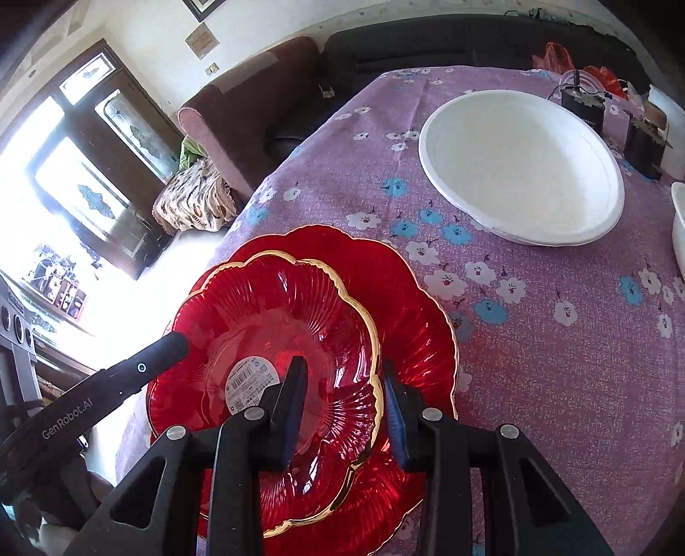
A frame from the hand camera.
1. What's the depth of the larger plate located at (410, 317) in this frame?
114 mm
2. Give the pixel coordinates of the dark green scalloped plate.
No dark green scalloped plate visible
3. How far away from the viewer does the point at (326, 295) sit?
131 mm
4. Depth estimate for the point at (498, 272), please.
149 mm
